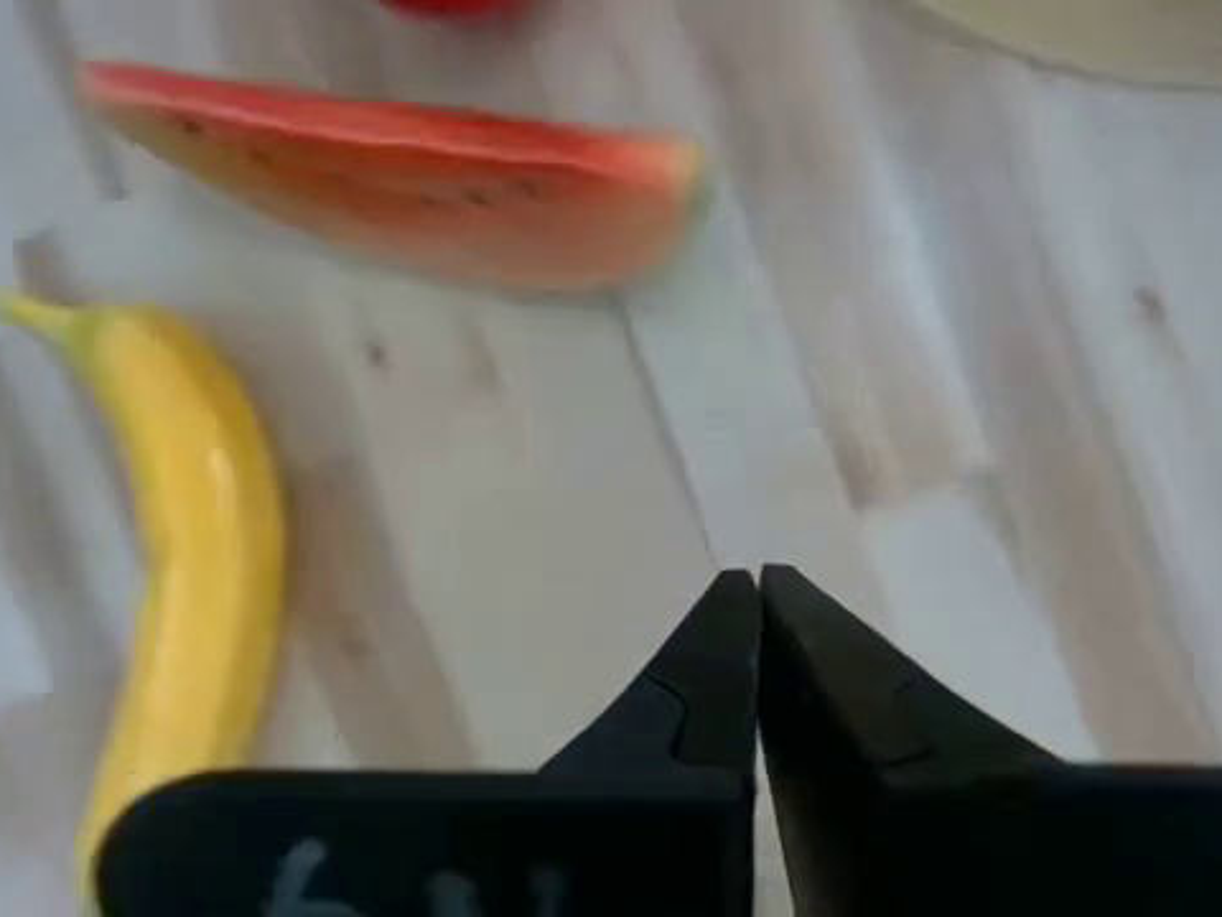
To blur out the yellow banana for privacy, which half of the image can stay sharp, left or right? Answer: Right.
Moving the yellow banana away from the photo's centre by pushing: which side is the pusher on, right or left? Answer: Right.
